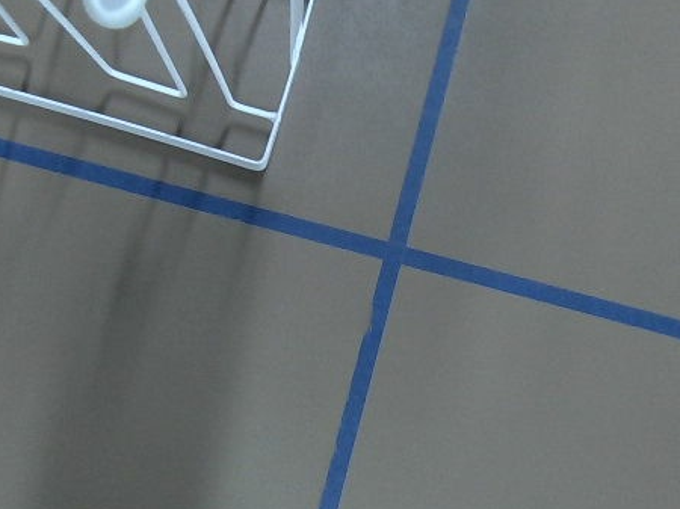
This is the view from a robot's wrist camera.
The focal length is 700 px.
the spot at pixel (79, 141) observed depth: 37.0 centimeters.
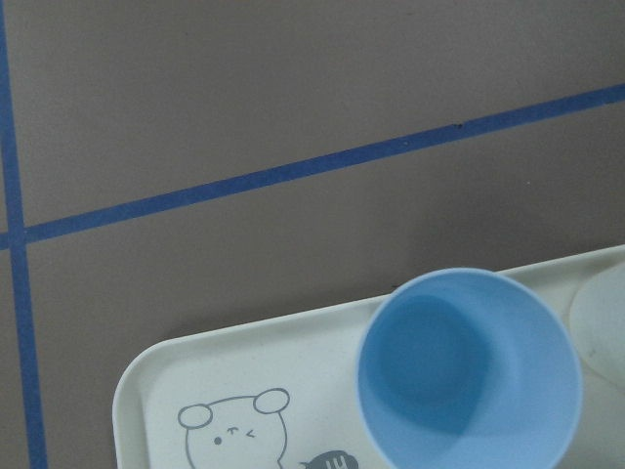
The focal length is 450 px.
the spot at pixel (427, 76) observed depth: 26.8 centimeters.
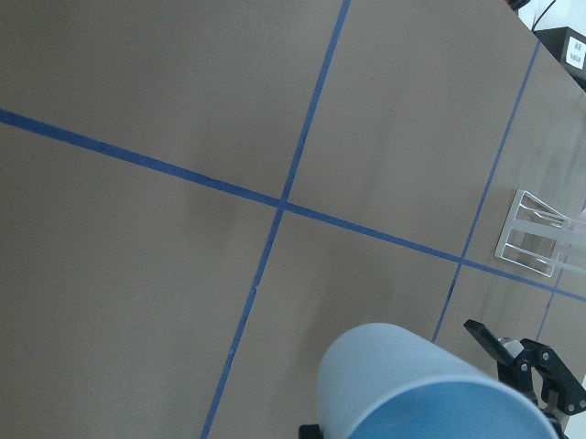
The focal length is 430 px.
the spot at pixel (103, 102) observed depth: 37.1 centimeters.
